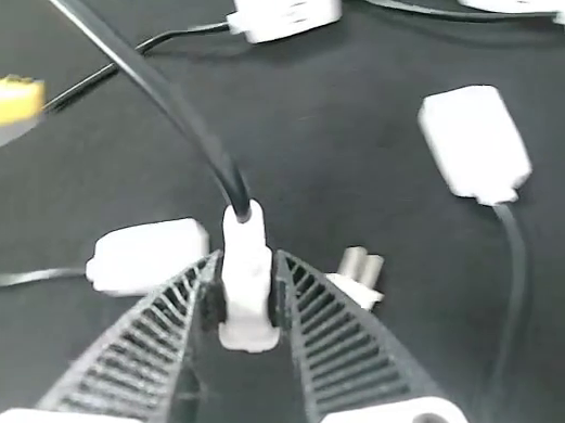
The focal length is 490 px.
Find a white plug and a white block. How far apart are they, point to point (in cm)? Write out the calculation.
White plug: pixel (247, 280), depth: about 12.6 cm
White block: pixel (474, 142), depth: about 22.8 cm
Difference in the image plane: about 11.1 cm
Depth difference = 22.8 - 12.6 = 10.2 cm
Distance = sqrt(difference in the image plane^2 + depth difference^2) = sqrt(11.1^2 + 10.2^2) = 15.1 cm
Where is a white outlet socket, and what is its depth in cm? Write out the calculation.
Position in the image: (143, 255)
Opposite edges: (85, 270), (209, 247)
Apparent size = sqrt((209 - 85)^2 + (270 - 247)^2) = 126 px
Actual size: about 6.4 cm
Depth = focal length * actual size / apparent size = 490 * 6.4 / 126 = 24.9 cm
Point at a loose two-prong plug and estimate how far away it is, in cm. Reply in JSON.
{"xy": [361, 276], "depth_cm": 22.4}
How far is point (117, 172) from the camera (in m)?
0.269
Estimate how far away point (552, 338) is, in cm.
20.8
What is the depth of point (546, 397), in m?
0.200
